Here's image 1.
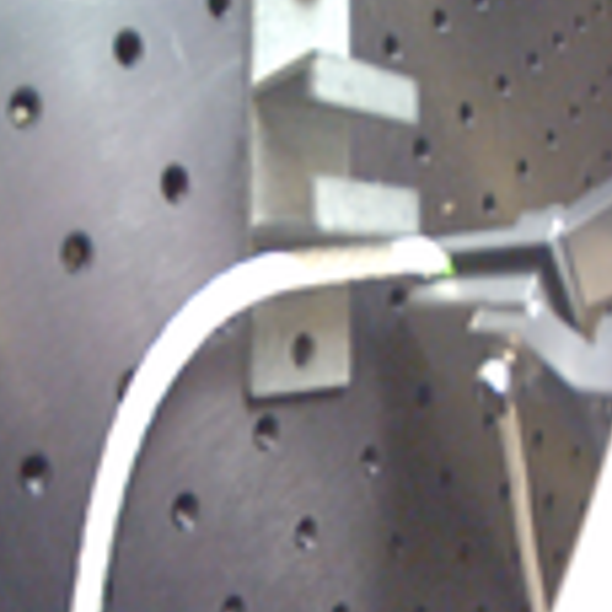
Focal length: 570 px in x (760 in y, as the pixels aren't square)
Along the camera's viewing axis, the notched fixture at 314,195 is 114 mm out.
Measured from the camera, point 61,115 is 108 mm away.
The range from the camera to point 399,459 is 166 mm.
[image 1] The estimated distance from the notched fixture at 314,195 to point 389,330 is 57 mm.
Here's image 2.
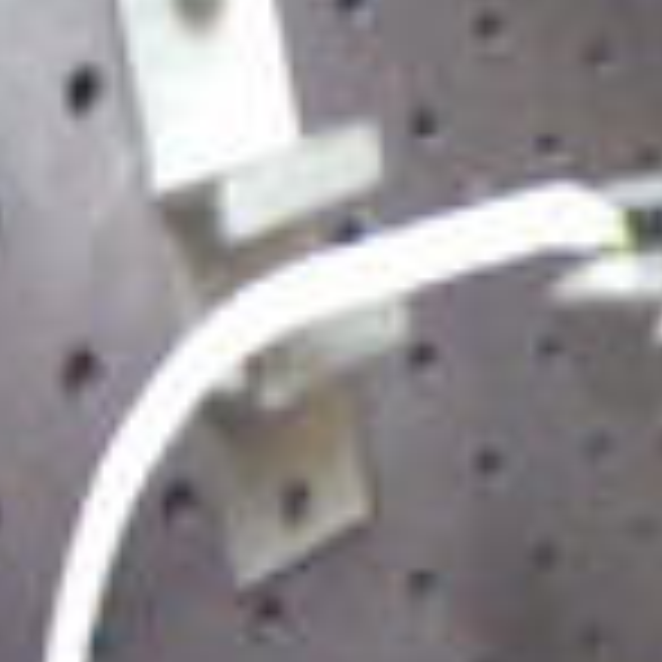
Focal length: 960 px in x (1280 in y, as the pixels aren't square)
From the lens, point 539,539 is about 214 mm away.
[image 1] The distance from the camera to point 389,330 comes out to 162 mm.
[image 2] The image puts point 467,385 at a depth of 202 mm.
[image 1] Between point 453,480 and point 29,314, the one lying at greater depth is point 453,480.
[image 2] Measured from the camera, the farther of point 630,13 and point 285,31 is point 630,13.
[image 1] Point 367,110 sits 120 mm from the camera.
